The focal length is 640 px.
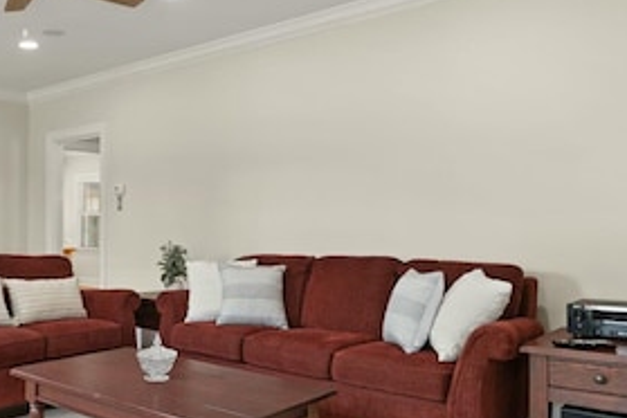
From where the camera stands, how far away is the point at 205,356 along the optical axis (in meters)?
3.89

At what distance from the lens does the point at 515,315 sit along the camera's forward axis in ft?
11.7

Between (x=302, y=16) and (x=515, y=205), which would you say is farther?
(x=302, y=16)

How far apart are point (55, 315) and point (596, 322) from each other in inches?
124

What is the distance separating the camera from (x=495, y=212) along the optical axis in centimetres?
398

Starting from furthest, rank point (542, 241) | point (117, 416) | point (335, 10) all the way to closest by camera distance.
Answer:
point (335, 10) > point (542, 241) > point (117, 416)

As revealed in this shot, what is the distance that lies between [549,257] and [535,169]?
50 centimetres

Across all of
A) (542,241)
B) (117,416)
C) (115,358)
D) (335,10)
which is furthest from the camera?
(335,10)

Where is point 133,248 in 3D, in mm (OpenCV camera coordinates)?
(-1720, 376, 5798)

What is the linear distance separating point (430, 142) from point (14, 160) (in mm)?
4755

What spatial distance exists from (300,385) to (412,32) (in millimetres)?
2516

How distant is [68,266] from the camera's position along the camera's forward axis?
455cm

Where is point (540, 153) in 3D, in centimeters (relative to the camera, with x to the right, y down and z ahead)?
(123, -30, 386)

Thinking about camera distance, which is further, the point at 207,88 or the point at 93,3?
the point at 207,88

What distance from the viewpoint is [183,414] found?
7.43ft

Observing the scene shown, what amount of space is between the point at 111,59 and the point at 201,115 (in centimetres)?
107

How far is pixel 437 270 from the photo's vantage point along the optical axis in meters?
3.84

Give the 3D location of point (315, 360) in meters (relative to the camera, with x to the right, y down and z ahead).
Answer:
(-0.01, 0.82, 3.42)

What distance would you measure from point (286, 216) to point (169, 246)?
126cm

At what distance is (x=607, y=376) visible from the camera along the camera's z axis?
2.89m

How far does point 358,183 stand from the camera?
4494 mm

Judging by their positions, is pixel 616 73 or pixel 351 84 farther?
pixel 351 84

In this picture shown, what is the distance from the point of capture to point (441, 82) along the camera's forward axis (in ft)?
13.7
